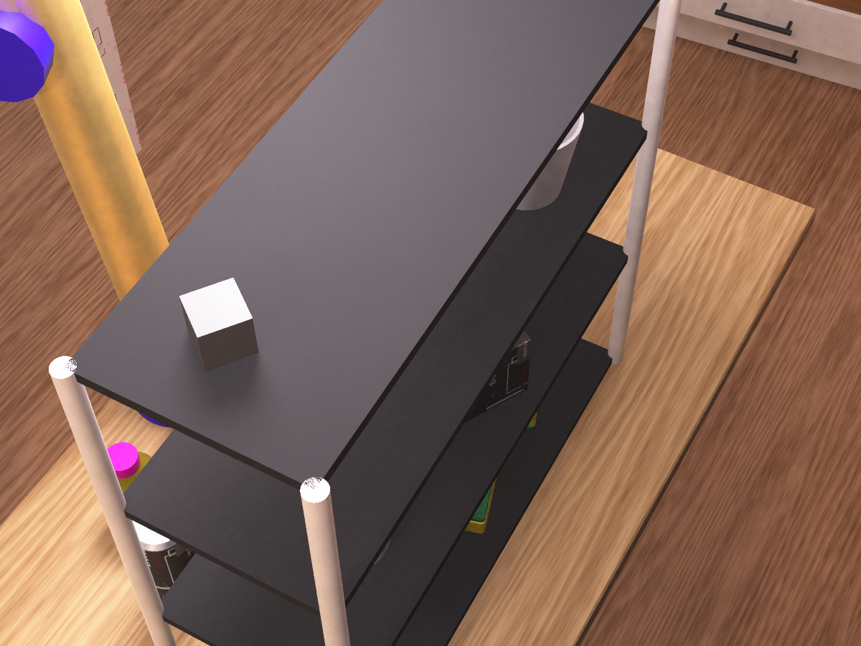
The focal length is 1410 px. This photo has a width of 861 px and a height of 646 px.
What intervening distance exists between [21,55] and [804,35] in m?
2.029

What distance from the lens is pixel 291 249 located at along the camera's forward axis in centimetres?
89.1

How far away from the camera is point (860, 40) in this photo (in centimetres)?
268.5

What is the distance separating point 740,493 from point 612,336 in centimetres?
110.4

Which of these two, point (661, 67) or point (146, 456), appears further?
point (146, 456)

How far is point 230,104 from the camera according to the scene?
3019 mm

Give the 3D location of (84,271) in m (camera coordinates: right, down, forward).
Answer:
(-0.674, -0.100, 2.738)

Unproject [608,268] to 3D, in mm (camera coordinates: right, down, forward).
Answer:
(164, -51, 1298)

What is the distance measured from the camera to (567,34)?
3.324 feet

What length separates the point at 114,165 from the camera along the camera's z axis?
1147 mm

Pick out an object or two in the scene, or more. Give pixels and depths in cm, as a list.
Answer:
- cube (219,324): 81.3 cm

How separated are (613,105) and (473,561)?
1.874 metres

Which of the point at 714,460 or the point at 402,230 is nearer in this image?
the point at 402,230

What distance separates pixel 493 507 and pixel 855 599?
118.6 cm

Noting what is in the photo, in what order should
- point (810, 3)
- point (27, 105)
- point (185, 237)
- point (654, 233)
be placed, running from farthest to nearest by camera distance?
point (27, 105)
point (810, 3)
point (654, 233)
point (185, 237)

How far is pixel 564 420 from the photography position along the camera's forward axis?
54.66 inches

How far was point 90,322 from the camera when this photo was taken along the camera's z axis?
2661mm

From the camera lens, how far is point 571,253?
1105 millimetres
